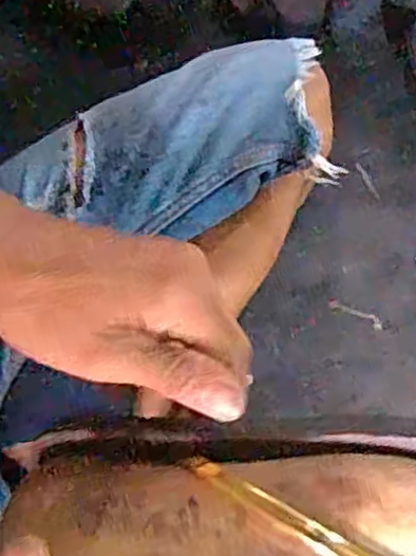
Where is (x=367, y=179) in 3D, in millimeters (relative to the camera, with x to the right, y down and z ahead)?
(149, -91, 627)

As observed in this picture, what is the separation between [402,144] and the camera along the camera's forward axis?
61.8 cm

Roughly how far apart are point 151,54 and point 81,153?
226mm

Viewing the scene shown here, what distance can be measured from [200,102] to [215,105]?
12mm

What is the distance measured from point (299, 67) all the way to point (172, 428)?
0.323 metres

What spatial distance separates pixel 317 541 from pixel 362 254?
0.393 m

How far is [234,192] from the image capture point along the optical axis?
0.523 m

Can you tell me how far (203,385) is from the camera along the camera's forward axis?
295 millimetres

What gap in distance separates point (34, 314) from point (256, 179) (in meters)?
0.264

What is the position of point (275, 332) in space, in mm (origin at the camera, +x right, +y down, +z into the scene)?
(60, 48, 598)

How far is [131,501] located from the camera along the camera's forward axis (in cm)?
29.5

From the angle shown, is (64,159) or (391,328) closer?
(64,159)

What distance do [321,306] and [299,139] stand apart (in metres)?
0.165

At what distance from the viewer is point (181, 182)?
51.5 centimetres

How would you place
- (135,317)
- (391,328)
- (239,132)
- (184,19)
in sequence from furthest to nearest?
(184,19)
(391,328)
(239,132)
(135,317)

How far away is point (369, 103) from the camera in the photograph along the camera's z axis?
615mm

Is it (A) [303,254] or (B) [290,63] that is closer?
(B) [290,63]

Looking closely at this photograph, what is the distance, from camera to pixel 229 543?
26.9 cm

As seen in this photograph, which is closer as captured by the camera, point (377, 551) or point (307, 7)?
point (377, 551)

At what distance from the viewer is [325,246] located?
622 millimetres

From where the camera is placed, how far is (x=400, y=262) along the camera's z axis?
0.623m

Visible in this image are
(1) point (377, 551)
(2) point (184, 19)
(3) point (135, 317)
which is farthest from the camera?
(2) point (184, 19)

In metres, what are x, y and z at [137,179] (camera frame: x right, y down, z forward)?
(-0.050, -0.073, 0.516)
